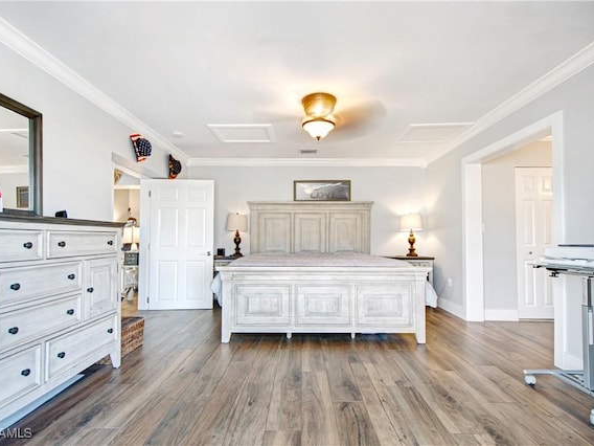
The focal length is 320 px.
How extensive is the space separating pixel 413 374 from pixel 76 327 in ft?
8.16

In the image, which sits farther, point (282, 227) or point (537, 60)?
point (282, 227)

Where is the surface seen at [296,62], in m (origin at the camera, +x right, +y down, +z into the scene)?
(0.00, -1.24, 2.44)

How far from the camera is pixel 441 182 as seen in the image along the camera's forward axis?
4972 mm

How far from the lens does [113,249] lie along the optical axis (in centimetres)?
253

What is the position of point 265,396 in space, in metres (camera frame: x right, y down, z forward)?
(-0.22, 1.17, 2.14)

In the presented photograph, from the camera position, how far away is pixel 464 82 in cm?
279

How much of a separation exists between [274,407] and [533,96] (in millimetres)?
3435

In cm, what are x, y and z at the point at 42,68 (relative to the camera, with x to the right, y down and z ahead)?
(-195, -118, 242)

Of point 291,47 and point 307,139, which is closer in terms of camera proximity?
point 291,47

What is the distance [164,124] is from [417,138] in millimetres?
3341

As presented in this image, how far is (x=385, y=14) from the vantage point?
192 cm

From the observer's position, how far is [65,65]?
8.26 ft

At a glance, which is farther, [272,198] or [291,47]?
[272,198]

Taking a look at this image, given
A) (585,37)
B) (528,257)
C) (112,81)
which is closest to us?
(585,37)

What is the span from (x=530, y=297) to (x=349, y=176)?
317cm

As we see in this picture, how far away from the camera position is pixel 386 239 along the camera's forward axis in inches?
222

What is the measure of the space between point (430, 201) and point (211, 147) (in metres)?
3.70

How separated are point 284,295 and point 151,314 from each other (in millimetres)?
2273

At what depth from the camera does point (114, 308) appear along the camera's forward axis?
2535 millimetres

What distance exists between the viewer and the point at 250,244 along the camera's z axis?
5534 mm

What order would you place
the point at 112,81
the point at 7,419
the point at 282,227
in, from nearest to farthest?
1. the point at 7,419
2. the point at 112,81
3. the point at 282,227

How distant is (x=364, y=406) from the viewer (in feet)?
6.59
